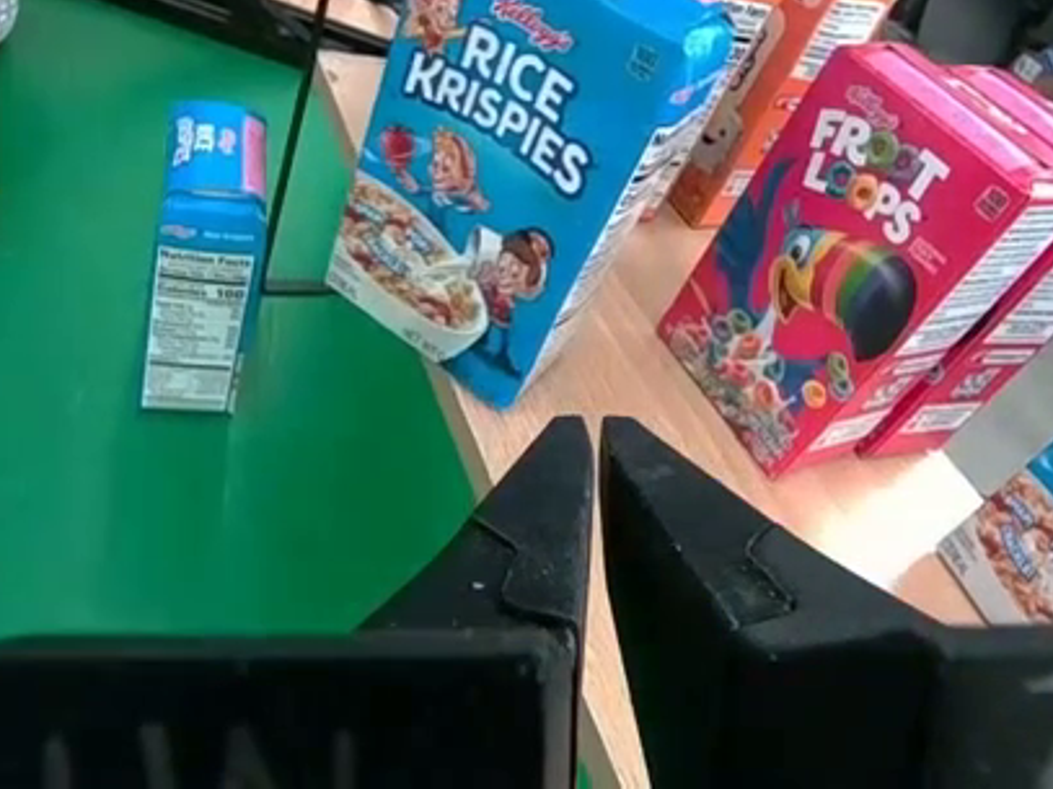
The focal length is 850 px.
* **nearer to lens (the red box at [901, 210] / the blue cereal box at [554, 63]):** the blue cereal box
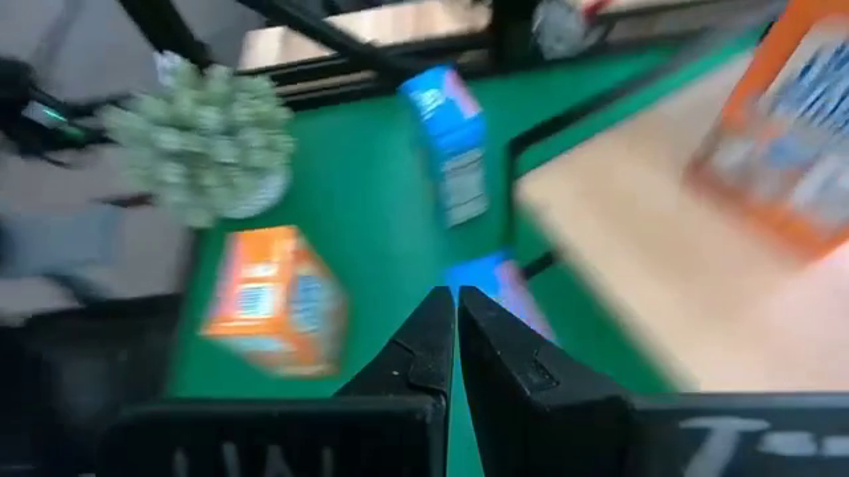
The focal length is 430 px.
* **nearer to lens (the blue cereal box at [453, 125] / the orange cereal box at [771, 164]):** the orange cereal box
